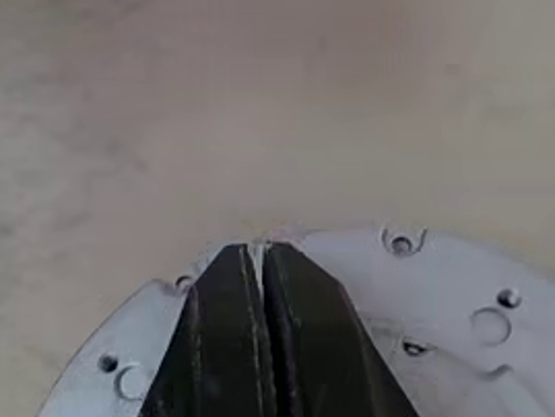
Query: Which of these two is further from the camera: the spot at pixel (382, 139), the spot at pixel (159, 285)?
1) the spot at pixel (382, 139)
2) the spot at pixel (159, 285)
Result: 1) the spot at pixel (382, 139)
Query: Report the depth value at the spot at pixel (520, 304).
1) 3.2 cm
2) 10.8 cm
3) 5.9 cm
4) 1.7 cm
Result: 2) 10.8 cm
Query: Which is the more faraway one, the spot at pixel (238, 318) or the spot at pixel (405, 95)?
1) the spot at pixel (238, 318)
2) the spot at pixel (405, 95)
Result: 2) the spot at pixel (405, 95)
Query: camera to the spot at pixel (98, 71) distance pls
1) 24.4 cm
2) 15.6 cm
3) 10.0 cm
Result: 2) 15.6 cm
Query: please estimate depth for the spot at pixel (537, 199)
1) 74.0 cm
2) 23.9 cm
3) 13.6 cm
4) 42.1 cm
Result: 3) 13.6 cm
